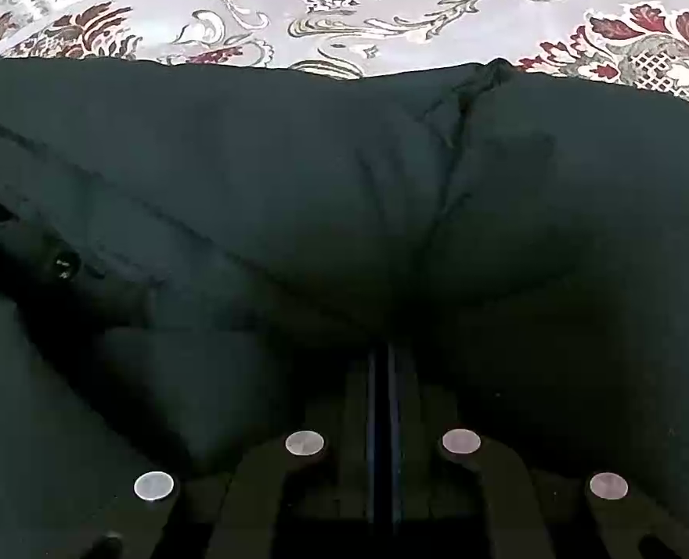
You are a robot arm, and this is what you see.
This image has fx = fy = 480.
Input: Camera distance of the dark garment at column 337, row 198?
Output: 12.1 centimeters.
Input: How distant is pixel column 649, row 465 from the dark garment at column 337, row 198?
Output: 9.6 centimeters.
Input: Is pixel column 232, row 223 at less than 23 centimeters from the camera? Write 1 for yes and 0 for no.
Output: 1
